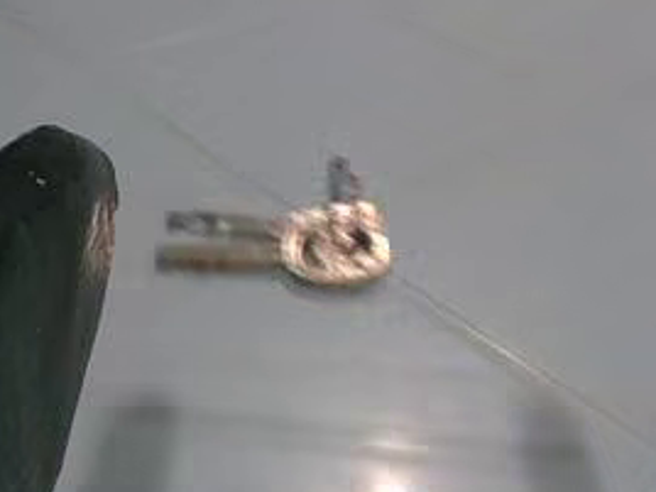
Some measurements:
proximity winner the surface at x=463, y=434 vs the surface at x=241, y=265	The surface at x=463, y=434
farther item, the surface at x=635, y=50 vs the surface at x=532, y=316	The surface at x=635, y=50
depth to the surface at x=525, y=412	0.212 metres
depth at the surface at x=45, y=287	0.082 metres
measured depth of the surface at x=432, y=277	0.244 metres
